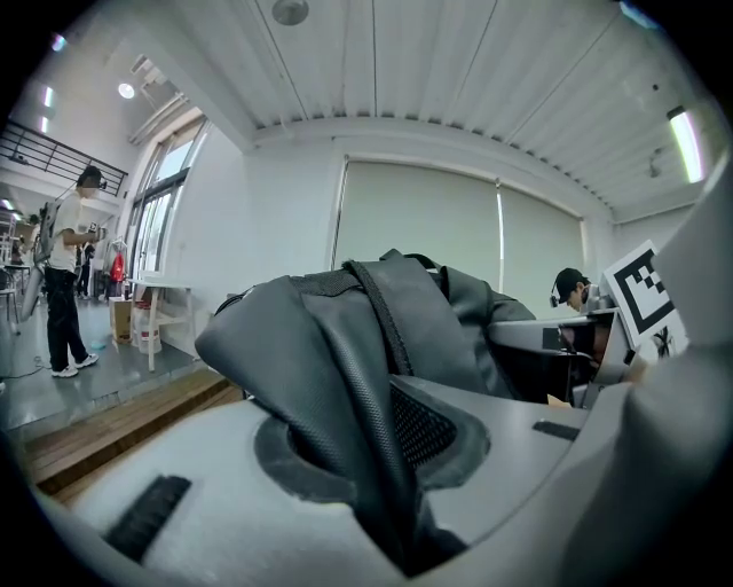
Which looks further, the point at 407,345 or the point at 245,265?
the point at 245,265

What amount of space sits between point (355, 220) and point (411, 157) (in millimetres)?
905

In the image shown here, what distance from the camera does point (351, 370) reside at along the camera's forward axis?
3.45 inches

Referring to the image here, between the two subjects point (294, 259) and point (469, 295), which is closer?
point (469, 295)

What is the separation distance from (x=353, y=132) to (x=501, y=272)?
84.47 inches

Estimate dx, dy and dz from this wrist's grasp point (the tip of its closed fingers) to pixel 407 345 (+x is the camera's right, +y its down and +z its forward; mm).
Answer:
(19, -17, 3)

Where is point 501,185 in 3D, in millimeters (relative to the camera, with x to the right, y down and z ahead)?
(1613, -1298, 1573)

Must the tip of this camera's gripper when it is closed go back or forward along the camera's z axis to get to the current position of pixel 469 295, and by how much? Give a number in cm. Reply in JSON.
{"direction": "forward", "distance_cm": 4.6}

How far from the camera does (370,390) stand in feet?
0.28

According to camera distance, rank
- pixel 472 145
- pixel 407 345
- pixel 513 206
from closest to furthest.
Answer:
pixel 407 345 → pixel 472 145 → pixel 513 206

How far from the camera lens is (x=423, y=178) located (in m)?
1.62

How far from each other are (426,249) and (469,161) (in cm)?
116.4

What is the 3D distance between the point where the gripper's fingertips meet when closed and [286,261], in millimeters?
1582

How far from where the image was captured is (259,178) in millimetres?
1491

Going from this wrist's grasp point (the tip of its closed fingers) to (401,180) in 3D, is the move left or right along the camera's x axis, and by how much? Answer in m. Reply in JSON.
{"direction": "right", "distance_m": 0.353}

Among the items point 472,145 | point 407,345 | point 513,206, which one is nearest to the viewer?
point 407,345

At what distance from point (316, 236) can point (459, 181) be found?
1665 millimetres

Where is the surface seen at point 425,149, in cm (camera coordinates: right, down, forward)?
(61.9, -152.6, 147.9)

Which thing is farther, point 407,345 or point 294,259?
point 294,259

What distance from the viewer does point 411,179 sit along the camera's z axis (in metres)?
1.62

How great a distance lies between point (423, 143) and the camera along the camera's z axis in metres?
1.48

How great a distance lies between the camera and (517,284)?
1.57 m

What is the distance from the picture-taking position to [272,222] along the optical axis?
1.48 meters

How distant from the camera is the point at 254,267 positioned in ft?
4.88

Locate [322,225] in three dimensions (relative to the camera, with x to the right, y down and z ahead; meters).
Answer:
(-0.400, -0.599, 1.451)

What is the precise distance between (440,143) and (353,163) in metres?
0.97

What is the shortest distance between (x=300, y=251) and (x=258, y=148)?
1.51 m
